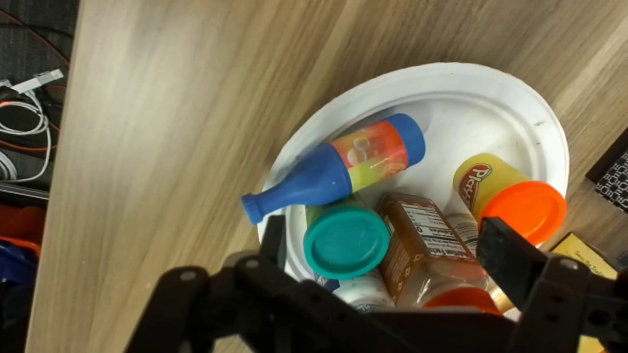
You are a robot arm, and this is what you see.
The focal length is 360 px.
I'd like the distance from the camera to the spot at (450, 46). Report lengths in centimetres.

around 21.4 cm

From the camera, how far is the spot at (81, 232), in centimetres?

around 24.8 cm

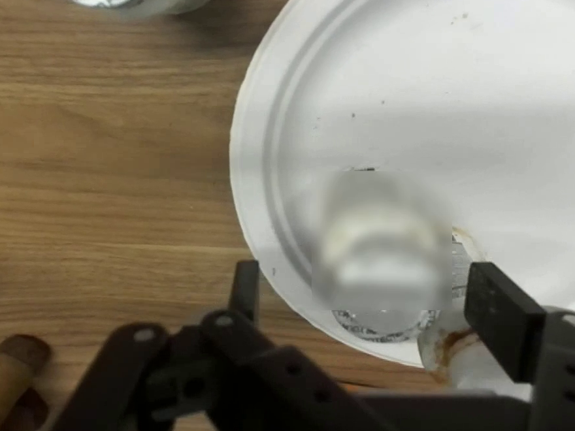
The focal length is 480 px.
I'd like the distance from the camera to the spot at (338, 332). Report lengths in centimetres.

around 25.2 cm

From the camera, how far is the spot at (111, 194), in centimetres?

around 25.5 cm

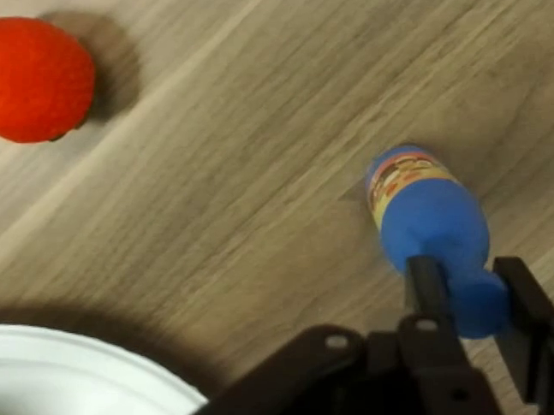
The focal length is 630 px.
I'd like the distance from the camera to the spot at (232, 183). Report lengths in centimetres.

around 26.0 cm

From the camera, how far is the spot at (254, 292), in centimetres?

around 27.5 cm

